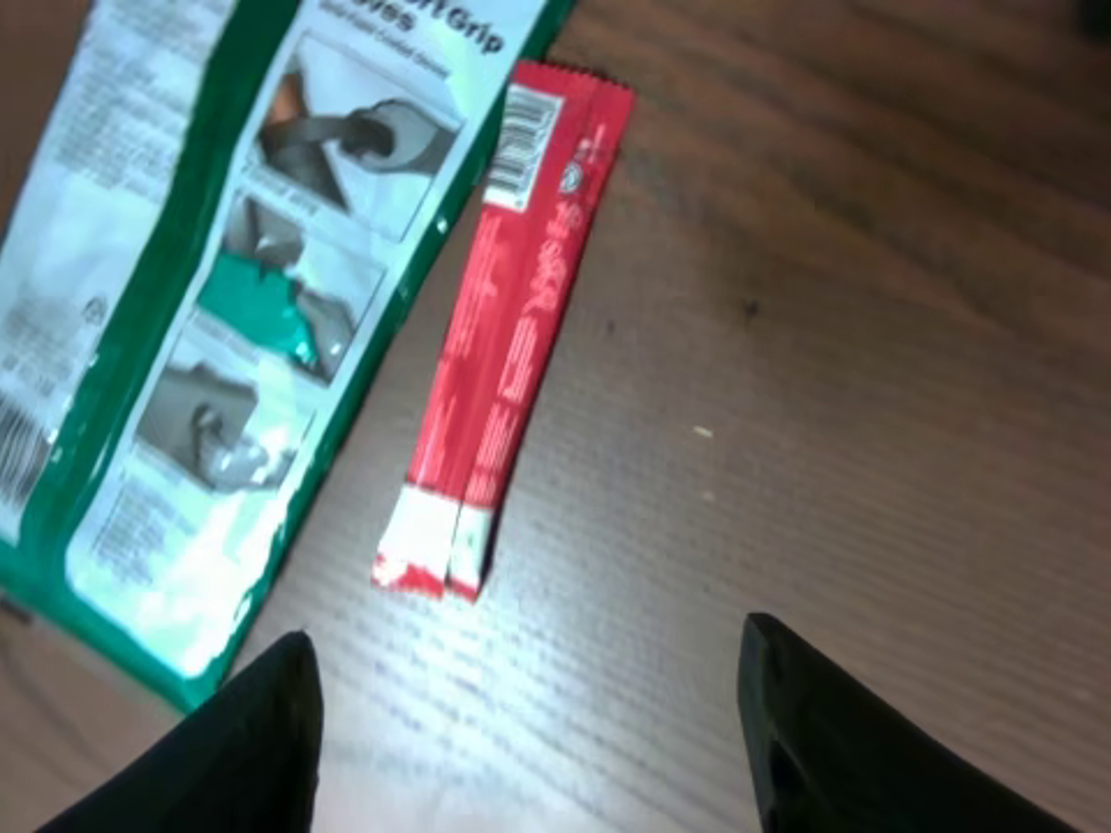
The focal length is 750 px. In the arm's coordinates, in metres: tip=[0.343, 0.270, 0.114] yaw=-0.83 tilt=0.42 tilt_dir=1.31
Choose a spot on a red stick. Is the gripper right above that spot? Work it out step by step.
Red stick: pixel (508, 325)
Spot straight below the gripper: (616, 503)
Offset right in the picture ≈ -0.029 m
Offset up in the picture ≈ 0.051 m
Picture right, in the arm's axes = (cos(yaw), sin(yaw)) = (cos(-0.83), sin(-0.83)) = (0.675, -0.738)
Picture up, in the arm's axes = (-sin(yaw), cos(yaw)) = (0.738, 0.675)
Move = offset right × picture right + offset up × picture up = -0.029 × (0.675, -0.738) + 0.051 × (0.738, 0.675) = (0.018, 0.056) m
Goal = tip + move = (0.343, 0.270) + (0.018, 0.056) = (0.361, 0.326) m
Length of the move = √(0.018² + 0.056²) = 0.059 m
Lined up (within 0.02 m)? 0.059 ≥ 0.02, so no
